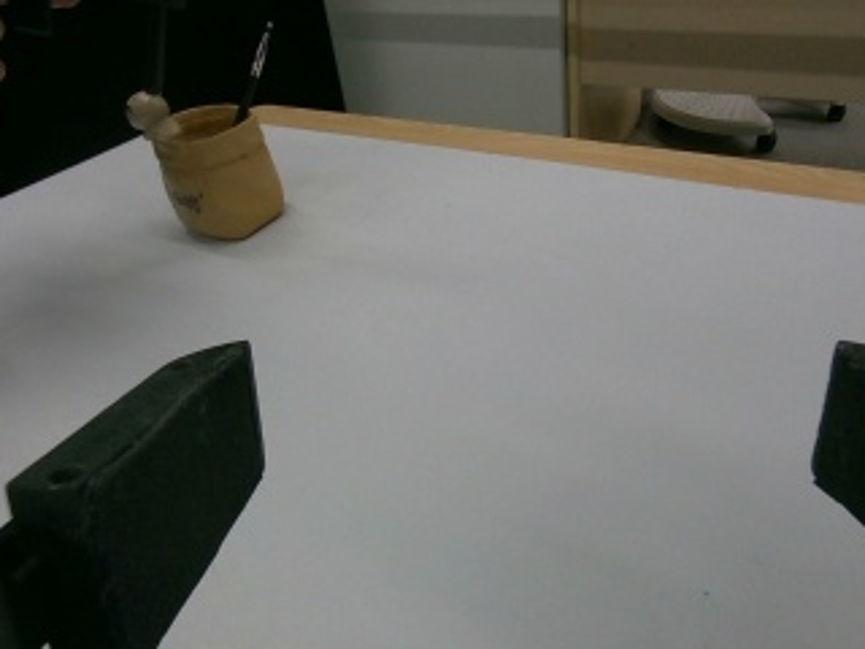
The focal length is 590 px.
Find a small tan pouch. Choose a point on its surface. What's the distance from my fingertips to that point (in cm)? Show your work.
Where the fingertips would meet: pixel (529, 357), depth ~ 11.2 cm
Small tan pouch: pixel (220, 171), depth ~ 39.9 cm
Forward = object depth - fingertip depth = 39.9 - 11.2 = 28.7 cm
Right of the fingertips ~ -18.8 cm
Down from the fingertips ~ -11.0 cm
Total distance = sqrt(forward**2 + right**2 + down**2) = sqrt(28.7**2 + (-18.8)**2 + (-11.0)**2) = 36.0 cm
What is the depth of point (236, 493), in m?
0.083
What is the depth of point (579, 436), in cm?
25.9
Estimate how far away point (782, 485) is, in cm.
23.0
